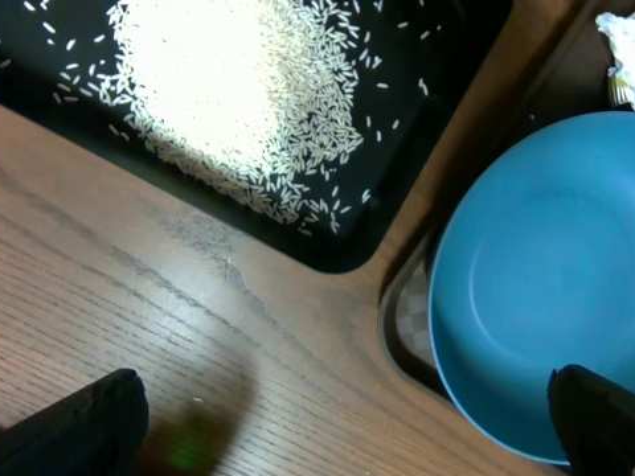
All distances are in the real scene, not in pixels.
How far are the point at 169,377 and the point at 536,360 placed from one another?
0.783 feet

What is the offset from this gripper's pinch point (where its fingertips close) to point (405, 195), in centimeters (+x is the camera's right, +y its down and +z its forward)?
(4.5, -5.9, 14.8)

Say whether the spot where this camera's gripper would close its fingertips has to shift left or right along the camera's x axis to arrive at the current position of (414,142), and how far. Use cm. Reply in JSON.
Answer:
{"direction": "right", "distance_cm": 5.3}

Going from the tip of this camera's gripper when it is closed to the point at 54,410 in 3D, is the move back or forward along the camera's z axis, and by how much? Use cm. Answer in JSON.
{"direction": "back", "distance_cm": 2.1}

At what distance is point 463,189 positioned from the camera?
0.863ft

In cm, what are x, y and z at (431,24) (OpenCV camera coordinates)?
(6.7, -12.6, 24.8)

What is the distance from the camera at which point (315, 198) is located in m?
0.257

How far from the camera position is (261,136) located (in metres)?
0.250

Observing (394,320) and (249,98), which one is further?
(394,320)

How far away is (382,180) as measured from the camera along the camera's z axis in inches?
10.07

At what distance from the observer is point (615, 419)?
7.0 cm

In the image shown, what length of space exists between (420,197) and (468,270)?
5.6cm

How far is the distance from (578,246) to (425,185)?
112 millimetres

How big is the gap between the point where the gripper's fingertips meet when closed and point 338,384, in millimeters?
192

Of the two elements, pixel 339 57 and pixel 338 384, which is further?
pixel 338 384

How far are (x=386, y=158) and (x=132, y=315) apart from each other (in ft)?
0.587

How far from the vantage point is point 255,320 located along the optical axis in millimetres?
268

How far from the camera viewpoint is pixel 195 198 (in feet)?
0.807

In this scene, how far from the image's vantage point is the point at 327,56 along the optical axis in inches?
9.71

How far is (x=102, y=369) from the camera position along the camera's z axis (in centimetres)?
26.7

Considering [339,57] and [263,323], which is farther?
[263,323]

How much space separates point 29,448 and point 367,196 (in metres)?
0.213

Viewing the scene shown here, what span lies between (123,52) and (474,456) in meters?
0.337

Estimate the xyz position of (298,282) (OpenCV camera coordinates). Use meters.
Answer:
(-0.011, 0.027, 0.266)

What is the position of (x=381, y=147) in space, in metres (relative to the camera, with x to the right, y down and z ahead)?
(0.039, -0.054, 0.255)
